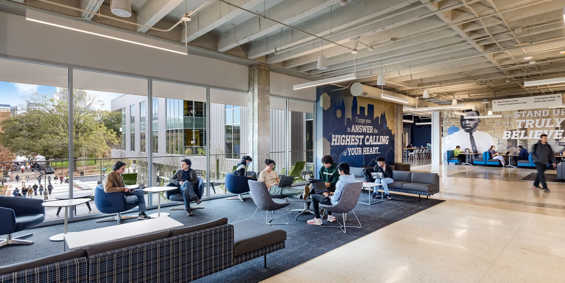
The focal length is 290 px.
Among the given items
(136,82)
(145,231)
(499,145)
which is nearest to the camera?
(145,231)

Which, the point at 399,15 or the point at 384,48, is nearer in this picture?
the point at 399,15

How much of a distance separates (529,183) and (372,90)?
5976mm

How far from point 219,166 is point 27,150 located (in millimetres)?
3830

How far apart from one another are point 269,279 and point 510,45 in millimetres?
7855

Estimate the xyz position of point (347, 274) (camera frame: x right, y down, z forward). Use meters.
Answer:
(0.71, 1.45, 3.22)

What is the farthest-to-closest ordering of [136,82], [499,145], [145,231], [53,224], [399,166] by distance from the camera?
1. [499,145]
2. [399,166]
3. [136,82]
4. [53,224]
5. [145,231]

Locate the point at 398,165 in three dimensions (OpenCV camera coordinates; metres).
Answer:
(4.09, 0.83, 10.41)

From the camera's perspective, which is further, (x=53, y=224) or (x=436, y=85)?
(x=436, y=85)

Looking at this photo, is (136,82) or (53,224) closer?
(53,224)

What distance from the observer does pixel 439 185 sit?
9.09 metres

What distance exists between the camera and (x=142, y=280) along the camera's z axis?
230cm

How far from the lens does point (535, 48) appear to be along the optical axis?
7365mm

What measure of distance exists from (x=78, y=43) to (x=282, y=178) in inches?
176

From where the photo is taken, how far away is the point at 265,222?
5.17m

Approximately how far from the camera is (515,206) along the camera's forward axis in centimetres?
649

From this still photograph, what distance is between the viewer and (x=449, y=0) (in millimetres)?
4966

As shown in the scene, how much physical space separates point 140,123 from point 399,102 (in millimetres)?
10354

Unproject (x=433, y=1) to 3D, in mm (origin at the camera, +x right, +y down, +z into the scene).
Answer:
(2481, -2300, 4852)

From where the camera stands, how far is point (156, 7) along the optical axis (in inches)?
200

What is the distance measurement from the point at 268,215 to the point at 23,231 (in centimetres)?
407

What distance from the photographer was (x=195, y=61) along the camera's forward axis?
698 cm

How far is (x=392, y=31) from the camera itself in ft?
21.3
